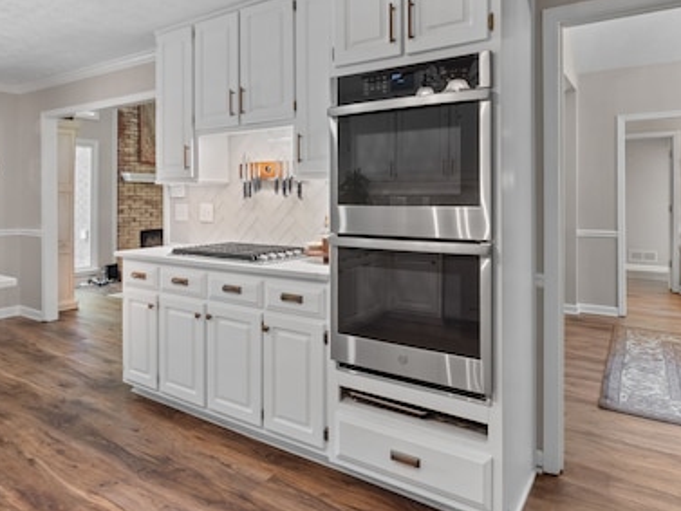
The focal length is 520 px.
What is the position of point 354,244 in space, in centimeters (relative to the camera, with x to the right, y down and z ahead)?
(6, -6, 229)

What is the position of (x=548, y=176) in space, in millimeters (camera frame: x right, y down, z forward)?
(977, -390, 2540)

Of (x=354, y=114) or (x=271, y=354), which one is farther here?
(x=271, y=354)

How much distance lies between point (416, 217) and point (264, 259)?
3.36 ft

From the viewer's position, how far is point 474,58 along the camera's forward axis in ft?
6.46

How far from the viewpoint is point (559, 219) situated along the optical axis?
2.56m

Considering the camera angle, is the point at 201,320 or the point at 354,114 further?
the point at 201,320

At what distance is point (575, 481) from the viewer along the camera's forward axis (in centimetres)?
262

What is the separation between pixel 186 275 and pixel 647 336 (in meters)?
4.33

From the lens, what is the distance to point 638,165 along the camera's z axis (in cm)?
848

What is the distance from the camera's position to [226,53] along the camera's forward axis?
3.12 m

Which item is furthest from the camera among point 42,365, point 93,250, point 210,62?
point 93,250

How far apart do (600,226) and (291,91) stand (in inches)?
183

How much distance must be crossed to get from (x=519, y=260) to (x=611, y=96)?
4.78 meters

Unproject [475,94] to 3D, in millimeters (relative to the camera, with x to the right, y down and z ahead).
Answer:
(501, -609, 1945)

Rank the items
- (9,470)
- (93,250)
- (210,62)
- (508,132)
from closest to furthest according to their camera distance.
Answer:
1. (508,132)
2. (9,470)
3. (210,62)
4. (93,250)

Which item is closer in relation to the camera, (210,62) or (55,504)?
(55,504)

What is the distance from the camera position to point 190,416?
316 centimetres

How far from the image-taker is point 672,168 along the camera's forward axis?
7.43 m

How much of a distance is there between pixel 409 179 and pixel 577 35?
3.61 meters

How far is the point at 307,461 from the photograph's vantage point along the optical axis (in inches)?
105

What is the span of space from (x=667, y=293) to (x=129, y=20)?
290 inches

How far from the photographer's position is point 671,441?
3068 millimetres
